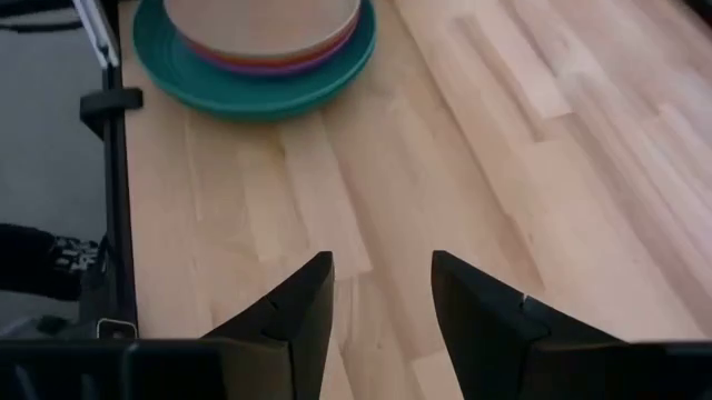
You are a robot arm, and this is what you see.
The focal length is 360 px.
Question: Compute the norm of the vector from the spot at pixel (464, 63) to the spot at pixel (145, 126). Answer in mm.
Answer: 365 millimeters.

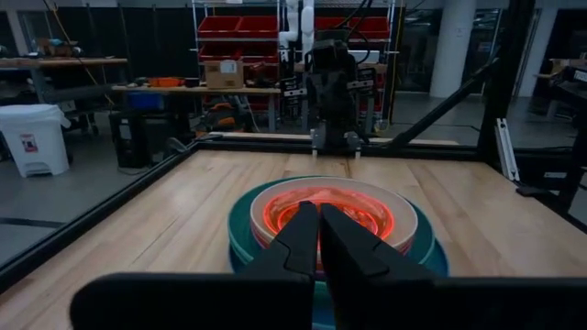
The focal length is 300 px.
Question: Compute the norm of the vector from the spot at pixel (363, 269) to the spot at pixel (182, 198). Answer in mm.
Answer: 510 millimeters.

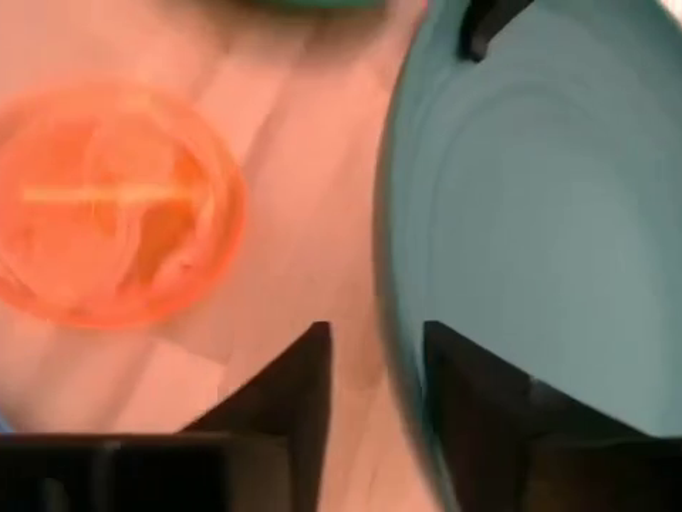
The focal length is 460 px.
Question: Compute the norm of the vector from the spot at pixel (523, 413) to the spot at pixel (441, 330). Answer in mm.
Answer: 36 millimeters.

